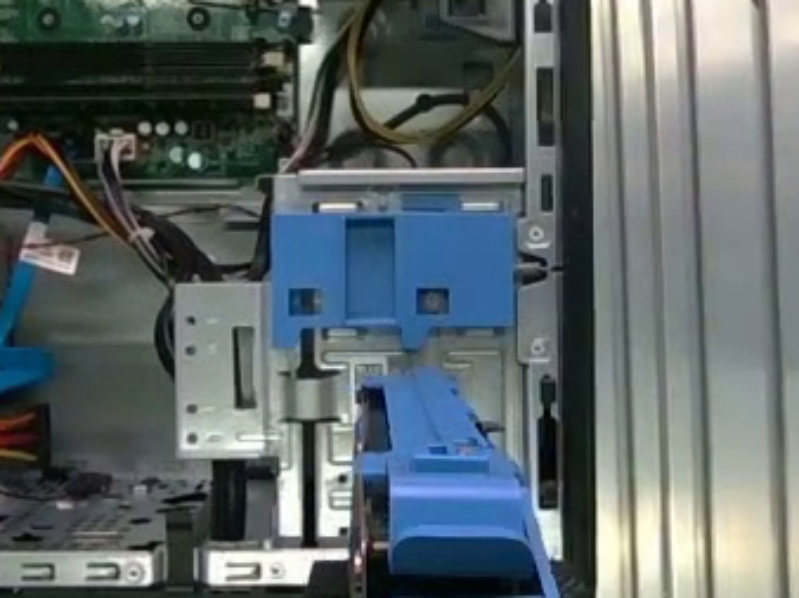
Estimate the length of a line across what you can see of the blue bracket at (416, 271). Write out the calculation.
Physical size ≈ 8.0 cm
Edges: (273, 271), (514, 271)
Apparent size = 514 − 273 = 241 px
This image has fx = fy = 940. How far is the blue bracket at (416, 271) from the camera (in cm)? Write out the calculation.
Distance from the camera = focal length × physical size / apparent size = 940 × 8.0 / 241 = 31.2 cm
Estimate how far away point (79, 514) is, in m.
0.404
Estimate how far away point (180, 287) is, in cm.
32.2
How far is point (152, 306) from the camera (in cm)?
48.0
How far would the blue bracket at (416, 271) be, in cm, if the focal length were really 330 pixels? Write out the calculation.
Distance from the camera = focal length × physical size / apparent size = 330 × 8.0 / 241 = 11.0 cm
